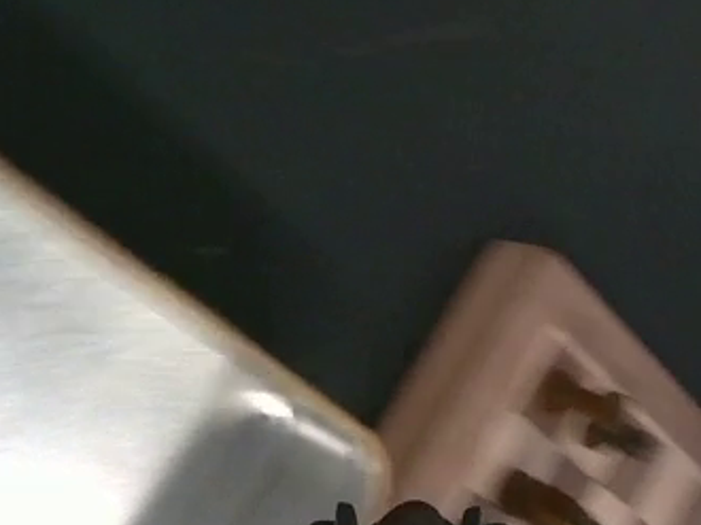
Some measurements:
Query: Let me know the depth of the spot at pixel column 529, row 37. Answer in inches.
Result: approx. 12.5 in
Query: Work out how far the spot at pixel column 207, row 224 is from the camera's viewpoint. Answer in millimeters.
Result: approx. 251 mm
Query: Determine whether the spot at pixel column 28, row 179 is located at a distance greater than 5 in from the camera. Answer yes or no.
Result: yes
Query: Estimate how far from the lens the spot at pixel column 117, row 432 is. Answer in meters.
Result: approx. 0.242 m
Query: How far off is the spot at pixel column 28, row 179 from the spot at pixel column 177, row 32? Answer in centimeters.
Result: approx. 5.8 cm
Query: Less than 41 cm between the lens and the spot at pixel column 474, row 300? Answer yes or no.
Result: yes
